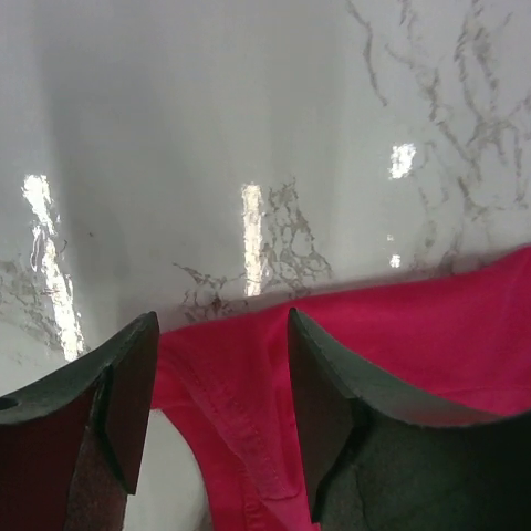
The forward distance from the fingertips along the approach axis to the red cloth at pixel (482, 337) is 0.027 m.
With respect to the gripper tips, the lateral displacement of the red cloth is 0.129 m to the right.
